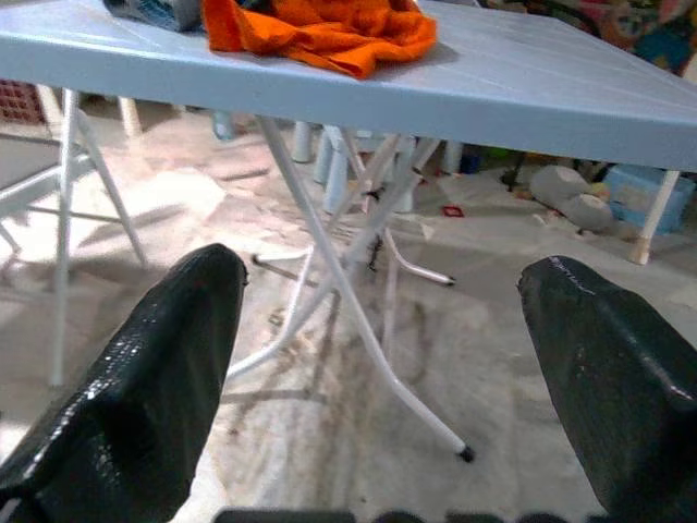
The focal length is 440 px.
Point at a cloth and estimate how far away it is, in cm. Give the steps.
Pixel: (344, 37)
Endpoints: (209, 39), (436, 39)
Size in pixels = 436 - 209 = 227 px
True size ≈ 22.4 cm
Distance from the camera = focal length * true size / size in pixels = 440 * 22.4 / 227 = 43.4 cm
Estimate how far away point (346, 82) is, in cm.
37.4
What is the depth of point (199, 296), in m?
0.076
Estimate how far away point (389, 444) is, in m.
0.893
